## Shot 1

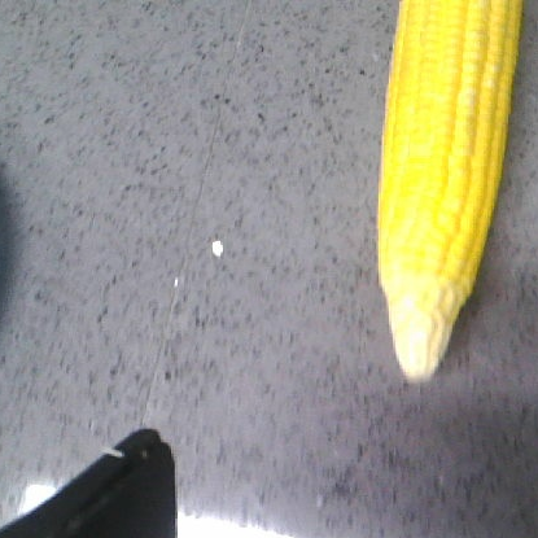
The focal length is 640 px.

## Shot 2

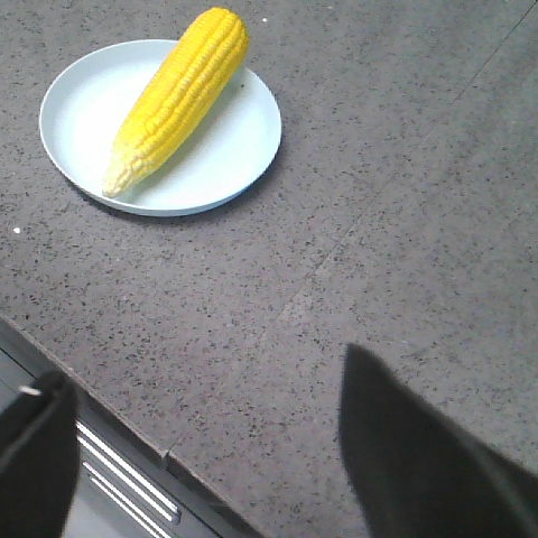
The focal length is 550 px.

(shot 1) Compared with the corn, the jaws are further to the left in the image.
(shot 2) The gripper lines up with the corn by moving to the left.
